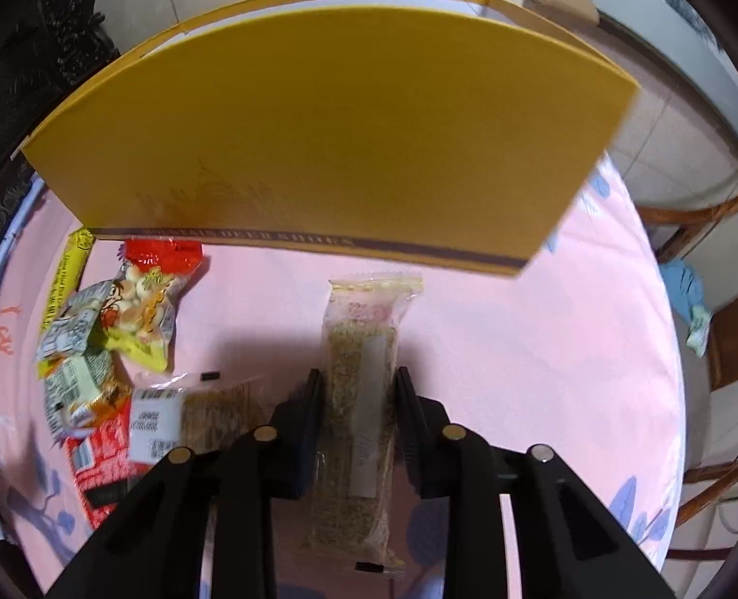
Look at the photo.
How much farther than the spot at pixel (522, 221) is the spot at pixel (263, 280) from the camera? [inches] 1.7 inches
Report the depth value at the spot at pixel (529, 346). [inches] 5.2 inches
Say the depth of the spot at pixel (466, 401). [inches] 4.9 inches
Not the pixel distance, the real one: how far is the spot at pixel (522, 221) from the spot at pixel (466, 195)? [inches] 1.1 inches
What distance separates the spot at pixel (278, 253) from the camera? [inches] 6.2 inches
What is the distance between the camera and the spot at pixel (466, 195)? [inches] 4.0 inches
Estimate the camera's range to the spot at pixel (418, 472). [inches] 2.6 inches
